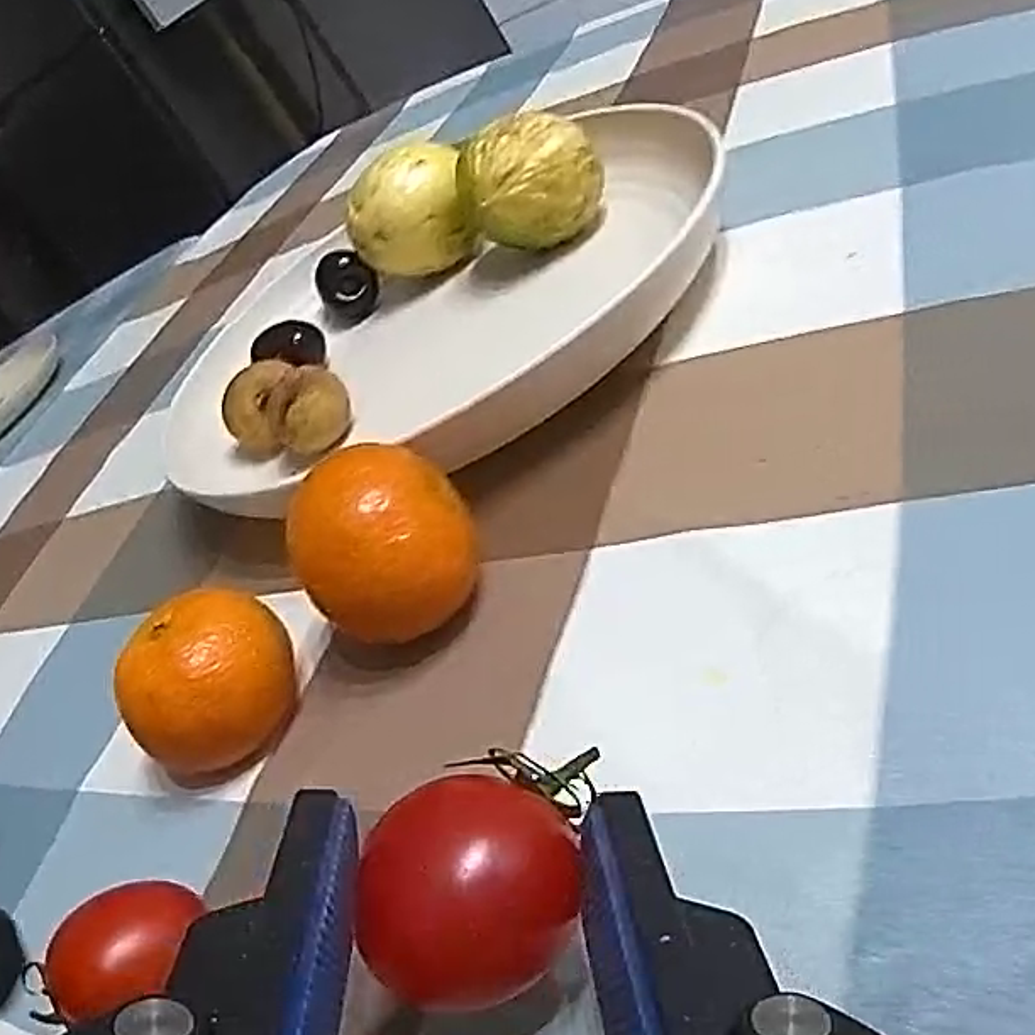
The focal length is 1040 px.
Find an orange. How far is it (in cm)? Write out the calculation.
Position in the image: (381, 544)
Endpoints: (325, 457), (436, 625)
Apparent size = sqrt((436 - 325)^2 + (625 - 457)^2) = 201 px
True size: about 4.2 cm
Distance = focal length * true size / apparent size = 1040 * 4.2 / 201 = 21.7 cm
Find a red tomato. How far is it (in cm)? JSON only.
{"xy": [466, 873], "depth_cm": 12.2}
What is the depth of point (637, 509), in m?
0.223
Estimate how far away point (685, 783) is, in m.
0.166
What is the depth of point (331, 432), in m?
0.302
